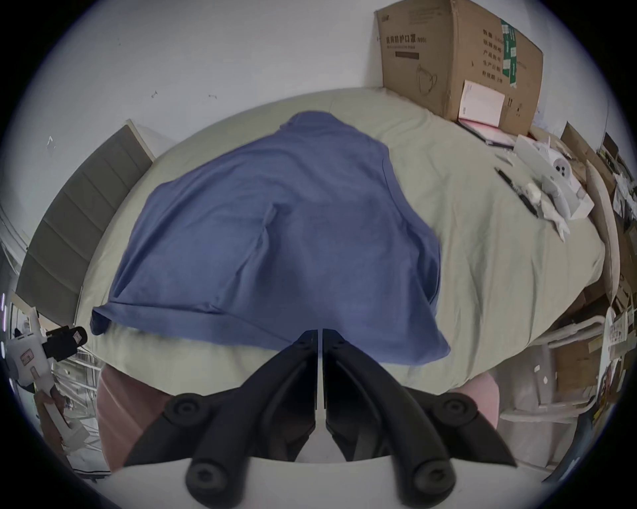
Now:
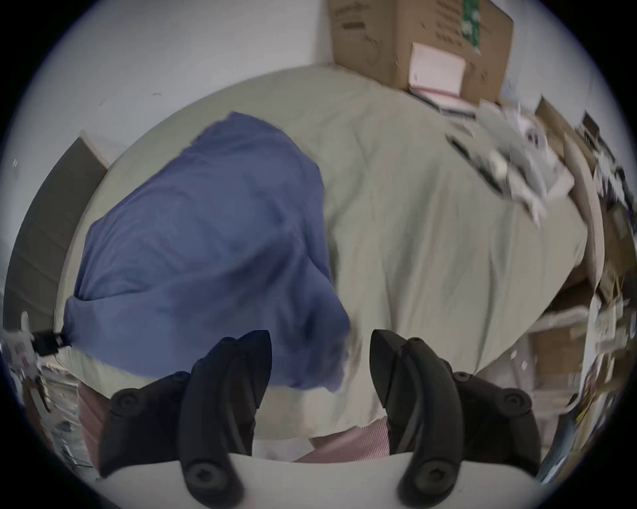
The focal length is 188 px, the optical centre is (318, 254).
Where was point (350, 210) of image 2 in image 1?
[440, 219]
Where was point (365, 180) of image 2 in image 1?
[446, 198]
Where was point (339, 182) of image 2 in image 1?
[428, 198]
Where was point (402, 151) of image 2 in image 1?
[466, 178]
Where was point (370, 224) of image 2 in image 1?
[455, 231]
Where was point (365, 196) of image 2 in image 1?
[448, 210]
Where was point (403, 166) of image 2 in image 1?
[469, 190]
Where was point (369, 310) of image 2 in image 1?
[462, 291]
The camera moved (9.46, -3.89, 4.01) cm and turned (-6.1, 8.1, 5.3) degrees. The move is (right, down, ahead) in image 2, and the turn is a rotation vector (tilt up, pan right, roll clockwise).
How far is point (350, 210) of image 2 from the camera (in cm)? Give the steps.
In image 1: (440, 219)
Lens distortion: too large to triangulate
Depth ≈ 19.4 cm
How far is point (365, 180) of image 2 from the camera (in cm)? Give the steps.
In image 1: (446, 198)
Lens distortion: too large to triangulate
Depth ≈ 21.1 cm
